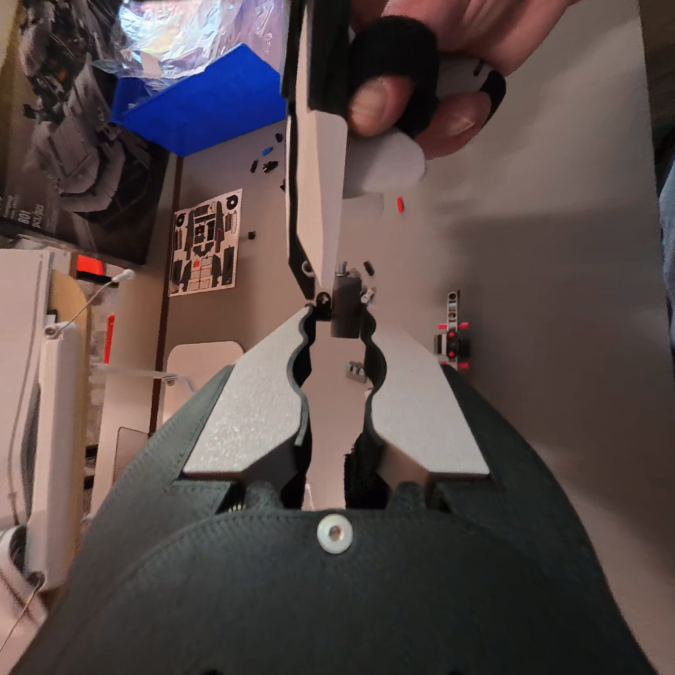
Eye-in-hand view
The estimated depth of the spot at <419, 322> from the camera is 27.2 cm.
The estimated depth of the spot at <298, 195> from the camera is 12.2 cm.
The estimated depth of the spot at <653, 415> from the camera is 19.0 cm.
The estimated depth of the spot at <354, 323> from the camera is 14.9 cm.
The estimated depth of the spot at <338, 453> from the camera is 29.7 cm.
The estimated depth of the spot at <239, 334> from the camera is 38.6 cm.
